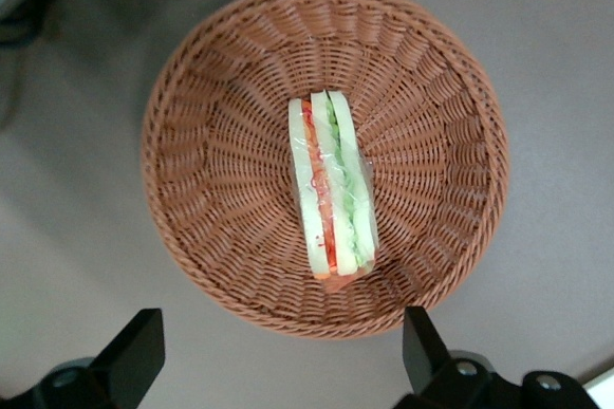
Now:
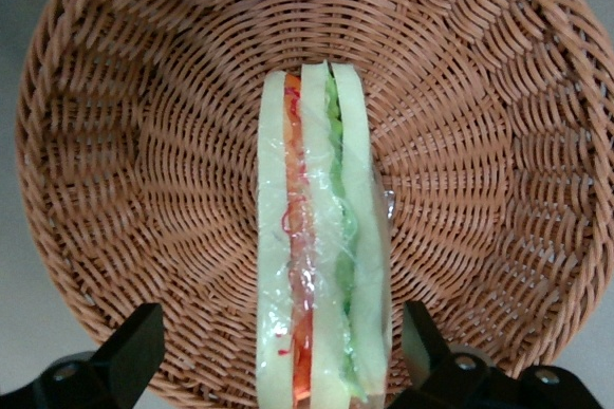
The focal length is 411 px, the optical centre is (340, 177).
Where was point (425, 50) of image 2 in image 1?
[384, 77]
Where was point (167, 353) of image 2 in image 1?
[238, 287]
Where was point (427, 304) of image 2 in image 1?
[405, 241]
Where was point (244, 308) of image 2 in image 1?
[283, 257]
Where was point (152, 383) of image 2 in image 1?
[231, 305]
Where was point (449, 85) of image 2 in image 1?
[401, 97]
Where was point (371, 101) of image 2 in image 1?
[354, 111]
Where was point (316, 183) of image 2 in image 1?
[327, 160]
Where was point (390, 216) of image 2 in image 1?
[373, 181]
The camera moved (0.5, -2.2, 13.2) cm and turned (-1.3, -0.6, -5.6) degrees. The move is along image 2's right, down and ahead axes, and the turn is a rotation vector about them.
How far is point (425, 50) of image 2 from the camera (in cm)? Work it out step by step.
Same point in image 1: (384, 77)
Lens distortion: small
Corrected for the turn = (384, 77) rotated by (1.3, 0.6, 5.6) degrees = (399, 72)
Parallax in x = 399 - 425 = -26 px
Pixels from centre = 399 - 340 = 59 px
Depth = (focal length × move right - pixels from centre × move ahead) / parallax = (411 × 0.5 - 59 × 13.2) / (-26) = (205.5 - 778.8) / (-26) = -573.3 / (-26) = 22.0 cm
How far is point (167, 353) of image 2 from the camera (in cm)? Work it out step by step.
Same point in image 1: (238, 287)
Lens distortion: small
Corrected for the turn = (238, 287) rotated by (1.3, 0.6, 5.6) degrees = (233, 267)
Parallax in y = 267 - 353 = -86 px
Pixels from centre = 267 - 177 = 90 px
Depth = (focal length × move down - pixels from centre × move ahead) / parallax = (411 × (-2.2) - 90 × 13.2) / (-86) = (-904.2 - 1188) / (-86) = -2092.2 / (-86) = 24.3 cm
